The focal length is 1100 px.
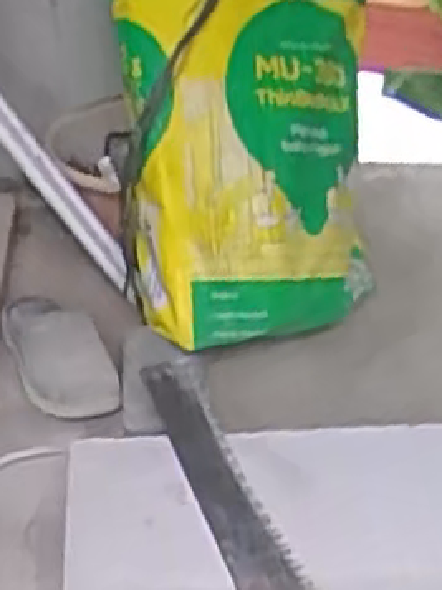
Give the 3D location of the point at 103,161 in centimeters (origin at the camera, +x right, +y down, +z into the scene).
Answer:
(-16.4, -18.3, 155.0)

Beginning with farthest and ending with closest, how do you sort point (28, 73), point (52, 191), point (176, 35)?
point (28, 73) > point (52, 191) > point (176, 35)

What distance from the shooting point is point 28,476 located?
1.206 meters

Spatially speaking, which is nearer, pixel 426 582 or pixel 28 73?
pixel 426 582

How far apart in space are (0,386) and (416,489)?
54.4 centimetres

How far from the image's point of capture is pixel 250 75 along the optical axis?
1.281 m

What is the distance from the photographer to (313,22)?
4.341ft

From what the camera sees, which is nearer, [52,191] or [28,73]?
[52,191]

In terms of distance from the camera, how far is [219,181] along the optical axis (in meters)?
1.301

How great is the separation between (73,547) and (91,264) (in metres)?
0.487

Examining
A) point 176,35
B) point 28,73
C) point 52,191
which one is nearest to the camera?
point 176,35

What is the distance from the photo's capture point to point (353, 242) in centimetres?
139.5

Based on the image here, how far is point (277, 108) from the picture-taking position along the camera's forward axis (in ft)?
4.268

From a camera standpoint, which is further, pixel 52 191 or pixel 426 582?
pixel 52 191

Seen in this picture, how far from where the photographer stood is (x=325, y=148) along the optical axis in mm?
1355

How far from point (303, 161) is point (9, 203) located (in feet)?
1.681

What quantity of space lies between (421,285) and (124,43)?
0.553 m

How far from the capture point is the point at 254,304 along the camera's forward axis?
52.31 inches

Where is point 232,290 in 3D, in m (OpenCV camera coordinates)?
(0.013, -0.004, 1.310)

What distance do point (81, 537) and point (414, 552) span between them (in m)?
0.313

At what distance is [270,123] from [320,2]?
0.153m

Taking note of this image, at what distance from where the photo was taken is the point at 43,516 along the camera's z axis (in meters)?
1.166

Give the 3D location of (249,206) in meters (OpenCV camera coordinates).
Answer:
(0.031, -0.101, 1.298)
